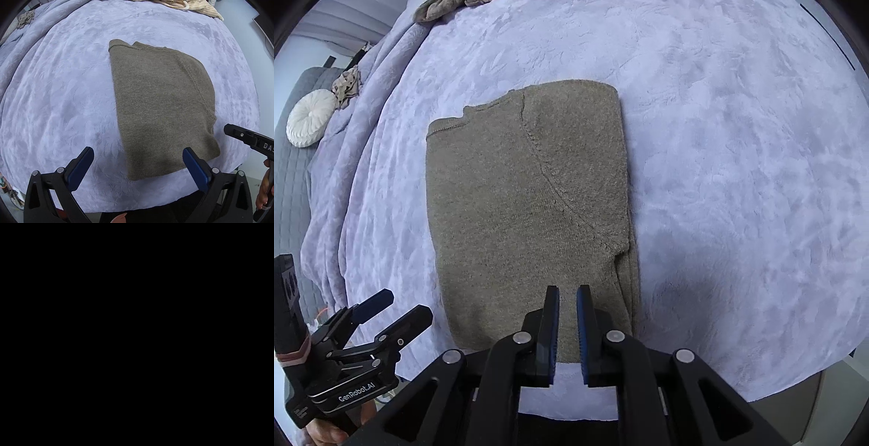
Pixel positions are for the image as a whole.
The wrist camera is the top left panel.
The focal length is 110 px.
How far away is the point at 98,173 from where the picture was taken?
0.515ft

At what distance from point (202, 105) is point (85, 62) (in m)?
0.266

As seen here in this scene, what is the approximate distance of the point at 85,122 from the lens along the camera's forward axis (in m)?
0.170

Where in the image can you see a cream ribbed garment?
(196,6)

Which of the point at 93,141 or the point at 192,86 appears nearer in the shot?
the point at 93,141

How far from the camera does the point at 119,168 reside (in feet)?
0.537

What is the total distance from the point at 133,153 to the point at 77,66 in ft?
0.679

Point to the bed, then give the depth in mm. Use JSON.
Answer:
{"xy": [59, 102], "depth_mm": 167}

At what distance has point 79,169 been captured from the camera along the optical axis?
0.069m

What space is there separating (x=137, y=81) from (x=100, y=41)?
141 millimetres

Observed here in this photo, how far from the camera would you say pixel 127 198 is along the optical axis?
0.157 metres

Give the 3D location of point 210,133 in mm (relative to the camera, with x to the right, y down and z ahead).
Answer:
(160, 37, 191)

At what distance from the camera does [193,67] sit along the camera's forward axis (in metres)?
0.206

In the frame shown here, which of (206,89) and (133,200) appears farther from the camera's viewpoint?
(206,89)

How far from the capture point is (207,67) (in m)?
0.220

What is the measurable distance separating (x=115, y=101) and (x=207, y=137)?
0.204 metres

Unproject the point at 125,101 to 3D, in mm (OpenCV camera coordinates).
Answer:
(-20, -26, 180)

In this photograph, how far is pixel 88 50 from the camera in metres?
0.185

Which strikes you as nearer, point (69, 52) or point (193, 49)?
point (69, 52)
